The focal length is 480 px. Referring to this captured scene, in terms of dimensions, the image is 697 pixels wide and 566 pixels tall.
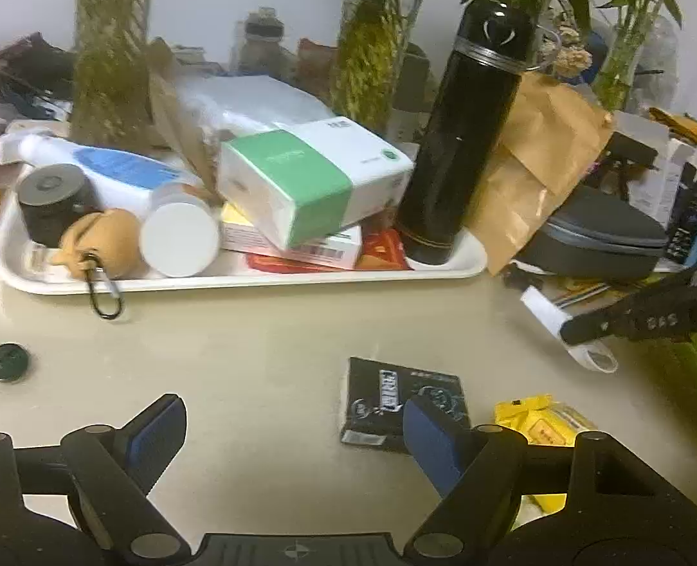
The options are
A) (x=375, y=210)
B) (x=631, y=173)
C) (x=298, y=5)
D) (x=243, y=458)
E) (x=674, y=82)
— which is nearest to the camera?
(x=243, y=458)

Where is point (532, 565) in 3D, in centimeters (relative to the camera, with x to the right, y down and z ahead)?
(2.5, 3.7, 5.2)

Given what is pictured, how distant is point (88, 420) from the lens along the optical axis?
0.215 metres

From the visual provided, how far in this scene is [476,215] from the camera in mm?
462

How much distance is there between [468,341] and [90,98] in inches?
15.14

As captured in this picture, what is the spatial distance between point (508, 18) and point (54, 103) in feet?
1.812

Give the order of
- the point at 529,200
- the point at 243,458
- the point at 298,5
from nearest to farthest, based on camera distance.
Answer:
the point at 243,458 < the point at 529,200 < the point at 298,5

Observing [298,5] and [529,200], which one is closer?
[529,200]

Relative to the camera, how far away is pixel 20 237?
0.293m

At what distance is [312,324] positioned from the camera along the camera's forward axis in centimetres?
32.6

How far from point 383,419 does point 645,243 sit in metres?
0.378

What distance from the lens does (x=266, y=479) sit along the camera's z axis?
0.223 metres

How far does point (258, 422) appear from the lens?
0.818ft

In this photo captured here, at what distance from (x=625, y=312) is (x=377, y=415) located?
16.6cm

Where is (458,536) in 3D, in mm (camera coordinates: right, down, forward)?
(17, 37, 62)

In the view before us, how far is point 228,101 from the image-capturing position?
402 millimetres

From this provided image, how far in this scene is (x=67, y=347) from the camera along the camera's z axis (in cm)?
24.8

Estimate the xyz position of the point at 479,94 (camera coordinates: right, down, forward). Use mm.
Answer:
(105, -146, 341)

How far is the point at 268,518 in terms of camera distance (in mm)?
206

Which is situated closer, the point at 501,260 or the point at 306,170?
the point at 306,170

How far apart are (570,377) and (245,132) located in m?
0.343

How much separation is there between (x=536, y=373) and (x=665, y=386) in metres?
0.166
